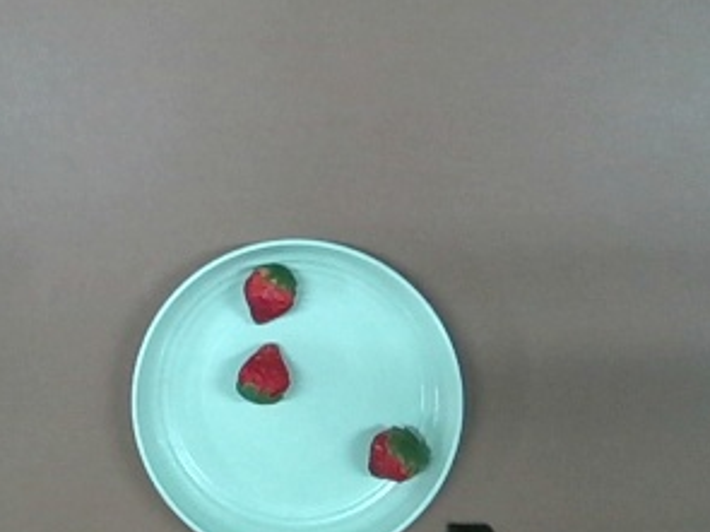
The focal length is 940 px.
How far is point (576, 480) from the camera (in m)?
0.577
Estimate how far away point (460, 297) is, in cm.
57.7
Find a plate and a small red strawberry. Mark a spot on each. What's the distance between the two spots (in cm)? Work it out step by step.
Plate: pixel (273, 482), depth ~ 58.2 cm
Small red strawberry: pixel (400, 453), depth ~ 55.4 cm
Difference in the image plane ~ 7.9 cm
Depth difference = 58.2 - 55.4 = 2.8 cm
Total distance = sqrt(difference in the image plane**2 + depth difference**2) = sqrt(7.9**2 + 2.8**2) = 8.4 cm
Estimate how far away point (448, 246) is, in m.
0.576
